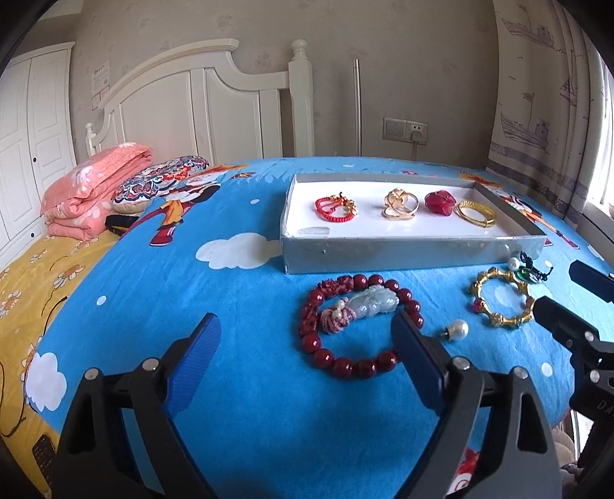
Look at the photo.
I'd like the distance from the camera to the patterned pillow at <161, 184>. Around 56.3 centimetres
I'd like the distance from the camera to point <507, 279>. Around 15.4 centimetres
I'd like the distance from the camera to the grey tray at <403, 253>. Around 17.0 centimetres
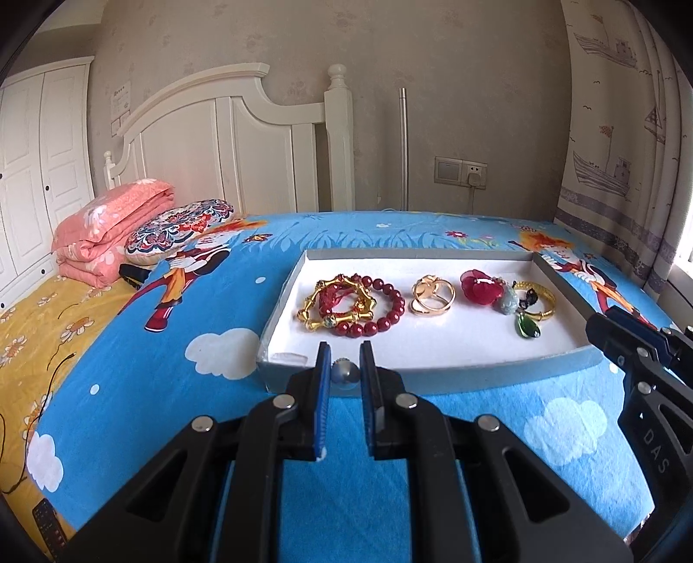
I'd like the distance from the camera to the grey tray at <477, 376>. Around 14.9 centimetres
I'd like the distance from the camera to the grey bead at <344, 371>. Around 11.2 centimetres
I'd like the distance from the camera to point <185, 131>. Around 83.1 centimetres
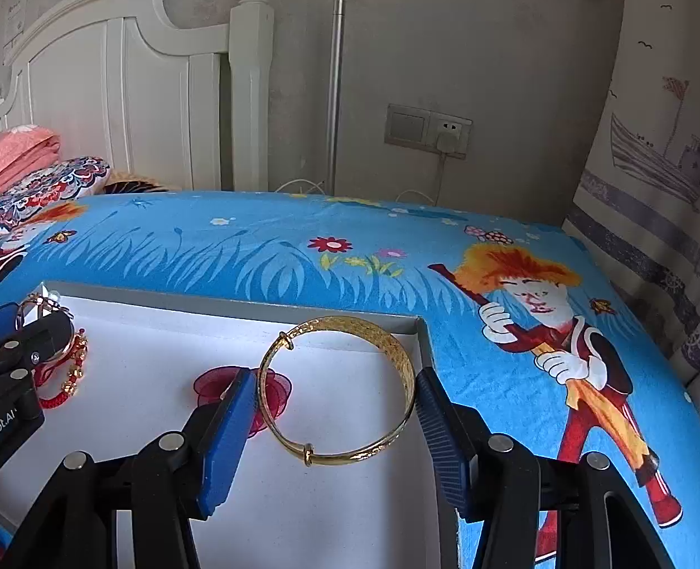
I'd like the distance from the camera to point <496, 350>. Around 22.9 centimetres
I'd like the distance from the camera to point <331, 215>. Around 38.1 centimetres
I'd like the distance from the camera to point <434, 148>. Around 66.5 centimetres
